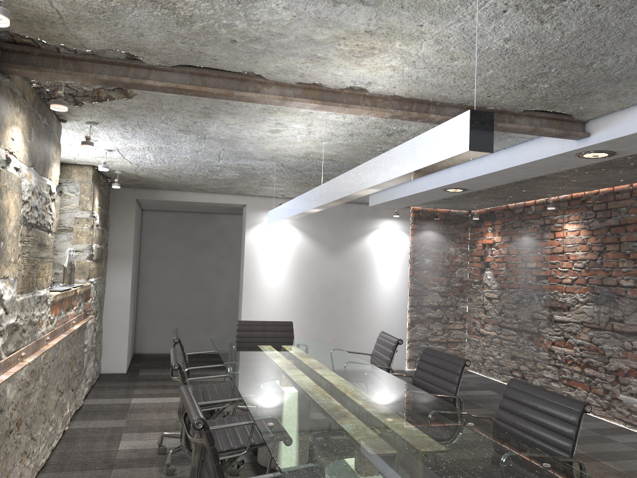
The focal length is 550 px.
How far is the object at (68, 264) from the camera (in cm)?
437.2
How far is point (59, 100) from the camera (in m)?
2.541
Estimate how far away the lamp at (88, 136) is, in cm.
345.5
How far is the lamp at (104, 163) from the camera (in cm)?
429.6
